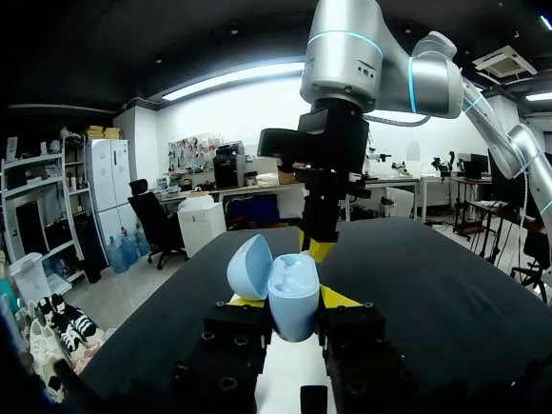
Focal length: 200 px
Find how much deeper the point at x=196, y=124 is than the point at x=275, y=322 in this image. Use centimetres. -> 308 cm
Find the depth of the point at x=304, y=93. Use centimetres. -> 20 cm
If I'm looking through this camera, how far away is the point at x=129, y=221, in centimetres? -> 270 cm
Next, the distance between the point at x=275, y=322 and the point at x=129, y=221. Use centimetres. -> 358 cm
please estimate depth for the point at x=138, y=296
Use centimetres. -> 153 cm
How far off is the point at x=246, y=101 from whoever took this picture, in centimetres? -> 297 cm
